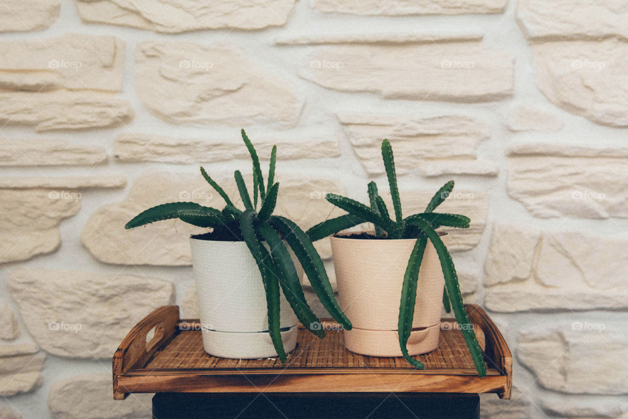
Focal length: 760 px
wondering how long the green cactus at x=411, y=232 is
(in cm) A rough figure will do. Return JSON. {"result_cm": 25}
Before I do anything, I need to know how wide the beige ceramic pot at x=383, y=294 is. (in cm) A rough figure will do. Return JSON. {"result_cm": 14}
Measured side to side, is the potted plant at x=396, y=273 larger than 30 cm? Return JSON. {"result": false}
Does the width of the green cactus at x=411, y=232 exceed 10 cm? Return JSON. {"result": true}
